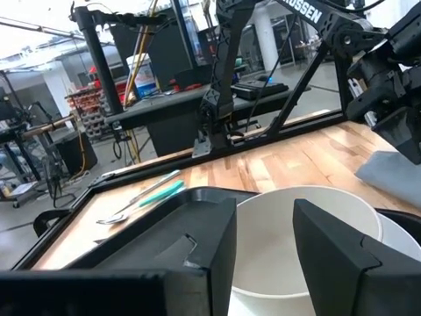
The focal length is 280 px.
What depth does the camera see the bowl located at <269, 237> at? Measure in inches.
Approximately 13.3 inches
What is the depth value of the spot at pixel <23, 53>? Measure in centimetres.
Approximately 429.3 centimetres
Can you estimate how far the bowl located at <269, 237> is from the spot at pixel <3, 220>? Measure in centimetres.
Approximately 391.8 centimetres
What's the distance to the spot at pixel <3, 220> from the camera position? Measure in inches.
Approximately 133.6 inches
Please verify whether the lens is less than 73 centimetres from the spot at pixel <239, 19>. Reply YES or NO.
YES
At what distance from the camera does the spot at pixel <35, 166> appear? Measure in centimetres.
Approximately 377.3 centimetres
